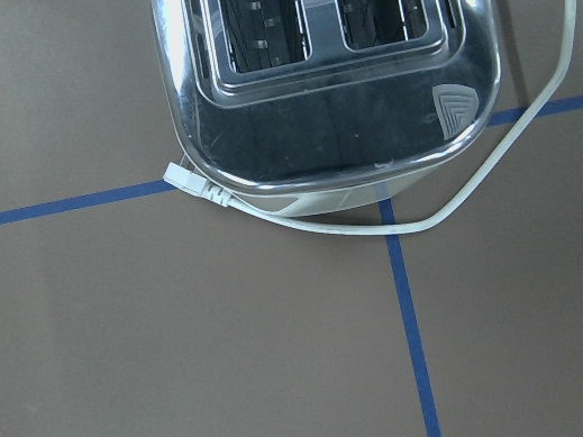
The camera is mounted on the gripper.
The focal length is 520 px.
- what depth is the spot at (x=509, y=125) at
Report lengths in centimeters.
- It's about 40.3 centimeters away.
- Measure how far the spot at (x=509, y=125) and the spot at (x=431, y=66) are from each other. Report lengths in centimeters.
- Around 20.6 centimeters, point to point.
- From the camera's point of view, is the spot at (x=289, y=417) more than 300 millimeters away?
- Yes.
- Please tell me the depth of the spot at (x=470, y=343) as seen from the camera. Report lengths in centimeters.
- Estimated at 39.6 centimeters.
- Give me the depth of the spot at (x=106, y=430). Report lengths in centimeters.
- Looks like 40.1 centimeters.
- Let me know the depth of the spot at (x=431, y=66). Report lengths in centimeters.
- It's about 22.7 centimeters away.
